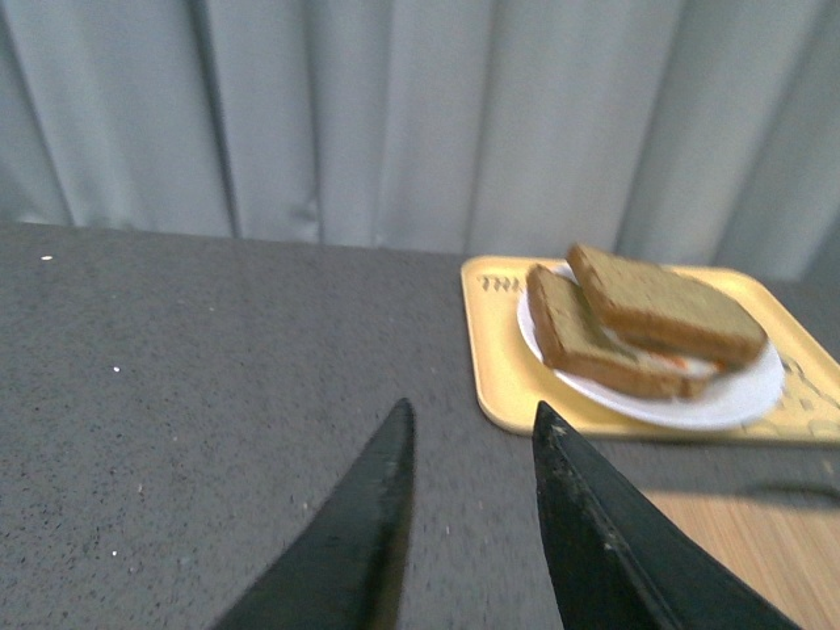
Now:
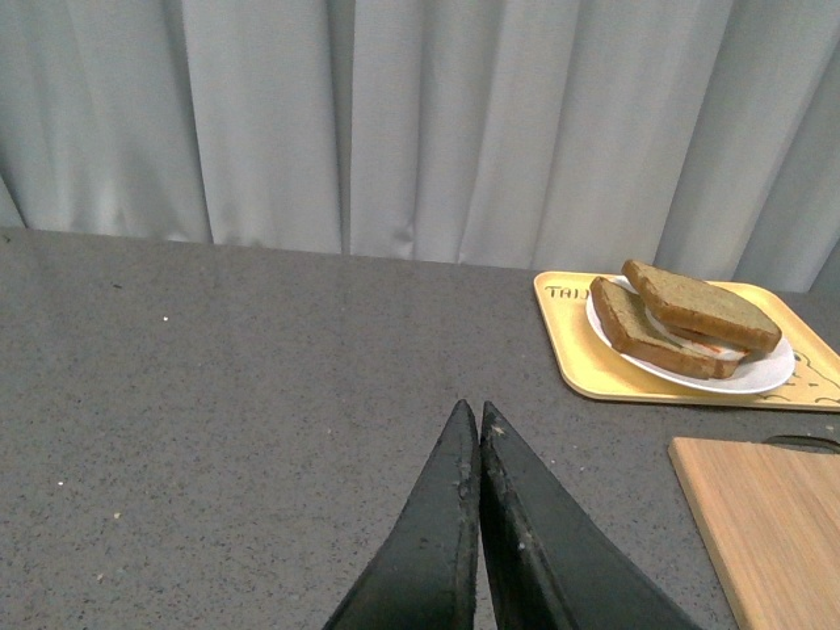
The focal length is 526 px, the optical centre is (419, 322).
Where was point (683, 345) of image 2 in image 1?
[638, 357]
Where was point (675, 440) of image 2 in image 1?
hidden
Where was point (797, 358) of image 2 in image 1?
[786, 369]
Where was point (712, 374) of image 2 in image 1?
[675, 396]
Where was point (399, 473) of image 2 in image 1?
[216, 555]
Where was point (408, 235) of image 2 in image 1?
[311, 214]
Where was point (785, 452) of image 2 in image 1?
[769, 510]
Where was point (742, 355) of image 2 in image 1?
[715, 369]
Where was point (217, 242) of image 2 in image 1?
[78, 223]
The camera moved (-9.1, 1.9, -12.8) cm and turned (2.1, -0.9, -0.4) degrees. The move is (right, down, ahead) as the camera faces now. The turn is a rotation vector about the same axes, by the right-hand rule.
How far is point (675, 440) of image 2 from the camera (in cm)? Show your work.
Same point in image 1: hidden, so can't triangulate
Depth by eye ≈ 43.8 cm
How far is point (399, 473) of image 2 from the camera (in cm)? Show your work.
Same point in image 1: (216, 555)
Lens distortion: small
With the camera's turn undone = (216, 555) rotated by (-2.1, 0.9, 0.4) degrees = (220, 576)
Shift in x = 220 − 399 = -179 px
Pixels from centre = 220 − 419 = -199 px
Depth = (focal length × move right − pixels from centre × move ahead) / shift = (526 × (-9.1) − (-199) × (-12.8)) / (-179) = (-4786.6 − 2547.2) / (-179) = -7333.8 / (-179) = 41.0 cm
